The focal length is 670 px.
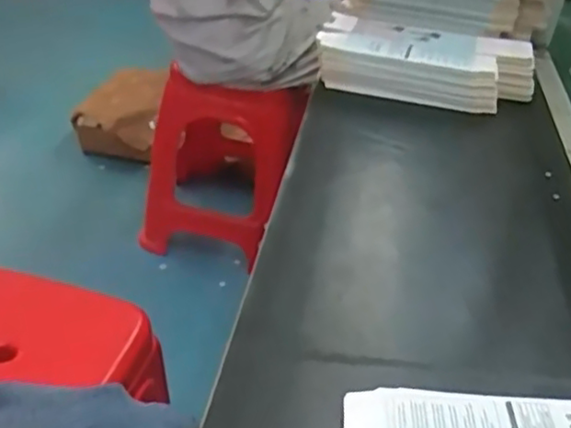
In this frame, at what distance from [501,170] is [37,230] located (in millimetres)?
1210

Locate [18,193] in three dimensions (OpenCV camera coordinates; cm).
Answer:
(-65.6, -5.1, 170.4)

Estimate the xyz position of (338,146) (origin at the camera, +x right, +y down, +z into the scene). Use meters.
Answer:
(0.057, -0.072, 0.705)

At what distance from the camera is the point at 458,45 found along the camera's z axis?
842 millimetres

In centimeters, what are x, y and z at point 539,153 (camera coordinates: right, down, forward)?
(28.3, -6.7, 72.8)

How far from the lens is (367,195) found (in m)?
0.660

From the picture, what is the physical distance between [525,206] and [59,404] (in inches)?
19.29

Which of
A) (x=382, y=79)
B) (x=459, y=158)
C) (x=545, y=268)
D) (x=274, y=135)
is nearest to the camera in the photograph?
(x=545, y=268)

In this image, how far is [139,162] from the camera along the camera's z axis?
1.814 m

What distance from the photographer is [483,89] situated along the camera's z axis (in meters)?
0.789

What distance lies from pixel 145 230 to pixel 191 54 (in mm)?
476

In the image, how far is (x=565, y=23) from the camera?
126.2 cm

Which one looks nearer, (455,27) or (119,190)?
(455,27)

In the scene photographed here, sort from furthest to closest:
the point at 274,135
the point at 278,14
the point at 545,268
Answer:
1. the point at 274,135
2. the point at 278,14
3. the point at 545,268

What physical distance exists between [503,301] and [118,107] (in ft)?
4.624

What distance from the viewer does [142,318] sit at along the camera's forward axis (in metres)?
0.863

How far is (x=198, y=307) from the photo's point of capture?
1501 mm

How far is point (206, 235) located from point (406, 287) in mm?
967

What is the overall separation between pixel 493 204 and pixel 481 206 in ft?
0.044

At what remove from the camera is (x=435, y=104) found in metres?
0.810

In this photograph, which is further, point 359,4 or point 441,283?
point 359,4

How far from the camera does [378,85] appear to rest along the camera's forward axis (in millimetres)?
814

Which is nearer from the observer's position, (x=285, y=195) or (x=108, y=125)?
(x=285, y=195)
